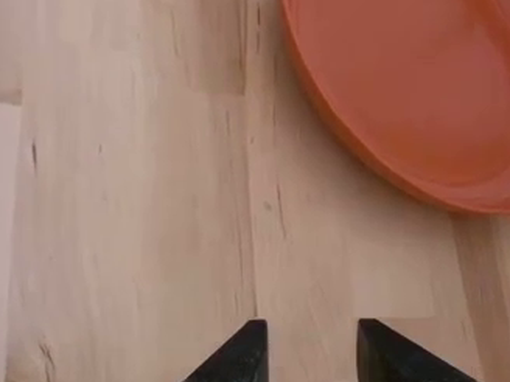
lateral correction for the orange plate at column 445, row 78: Right
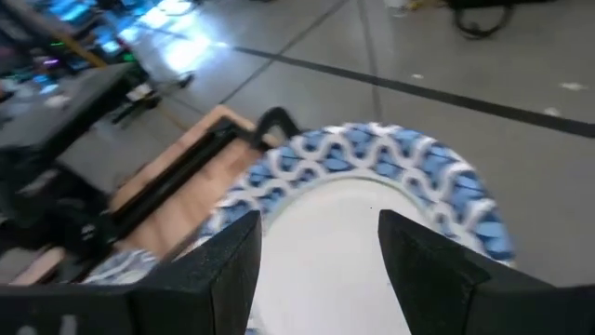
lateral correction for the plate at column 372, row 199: Right
